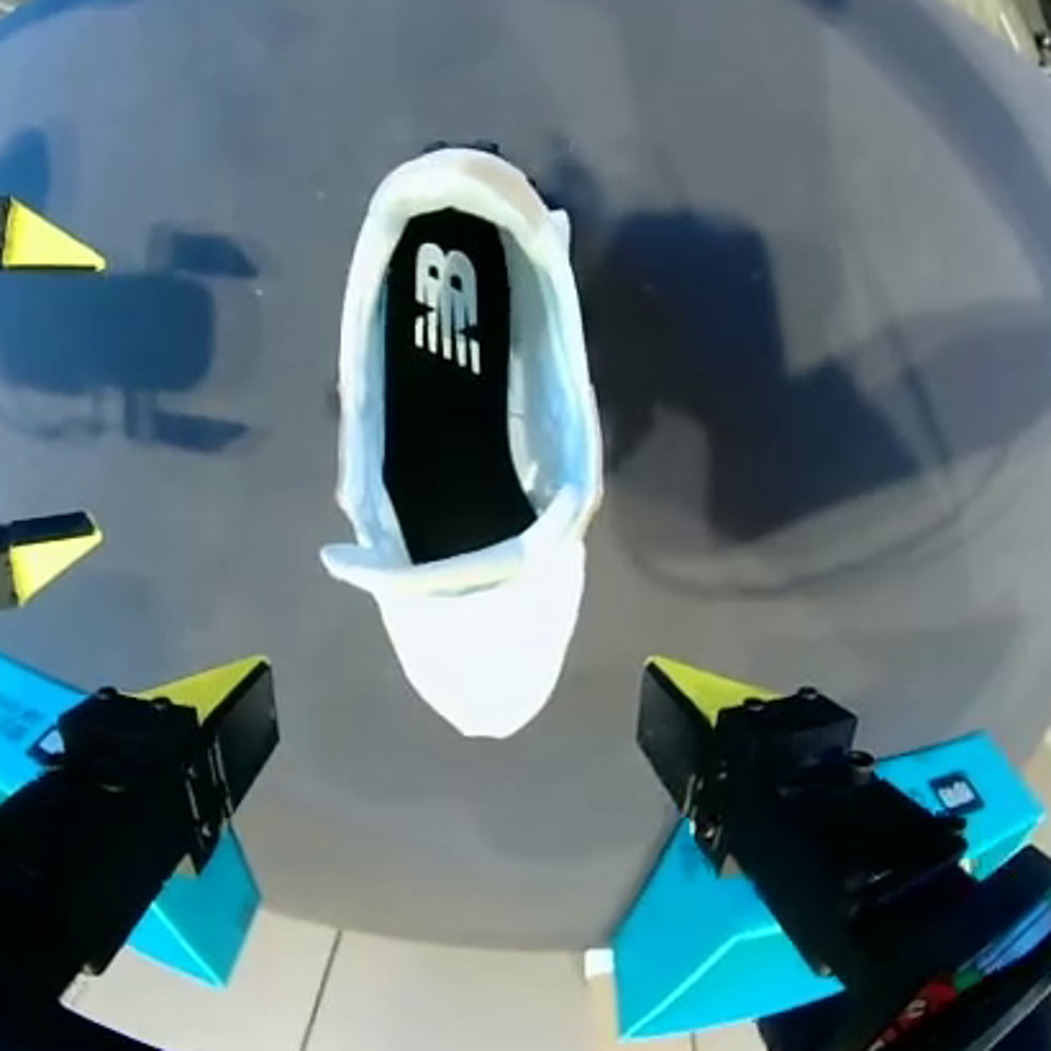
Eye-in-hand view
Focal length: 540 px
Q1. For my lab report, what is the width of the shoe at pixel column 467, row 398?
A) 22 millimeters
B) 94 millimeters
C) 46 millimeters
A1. B

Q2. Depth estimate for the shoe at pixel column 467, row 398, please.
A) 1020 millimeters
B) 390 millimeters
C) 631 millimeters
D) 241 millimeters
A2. D

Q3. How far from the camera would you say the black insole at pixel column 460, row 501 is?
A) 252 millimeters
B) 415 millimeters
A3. A

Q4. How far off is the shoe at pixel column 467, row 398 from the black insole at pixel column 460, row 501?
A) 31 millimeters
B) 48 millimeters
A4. B

